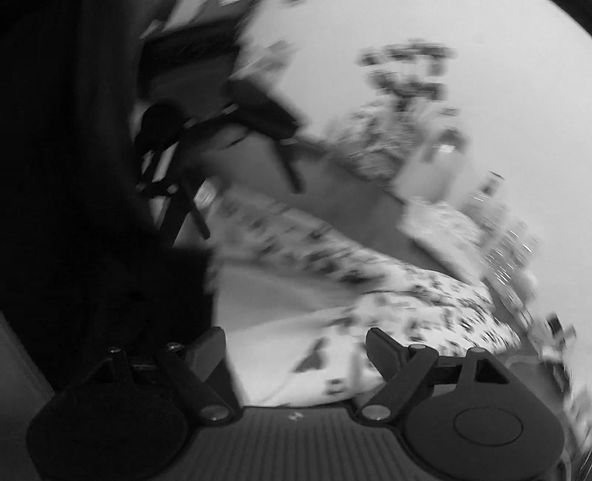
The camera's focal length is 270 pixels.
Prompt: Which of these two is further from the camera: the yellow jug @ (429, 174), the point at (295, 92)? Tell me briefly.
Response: Farther: the point at (295, 92)

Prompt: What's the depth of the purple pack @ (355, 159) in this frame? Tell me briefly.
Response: 729mm, roughly.

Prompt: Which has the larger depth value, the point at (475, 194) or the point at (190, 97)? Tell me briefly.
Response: My answer is the point at (475, 194).

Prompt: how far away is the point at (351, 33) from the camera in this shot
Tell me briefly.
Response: It's roughly 1099mm from the lens.

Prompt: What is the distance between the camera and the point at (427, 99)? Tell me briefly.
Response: That's 743mm.

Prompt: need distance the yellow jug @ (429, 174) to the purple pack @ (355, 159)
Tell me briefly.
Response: Approximately 253mm.

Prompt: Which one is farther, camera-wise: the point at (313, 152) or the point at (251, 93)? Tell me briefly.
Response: That would be the point at (313, 152).

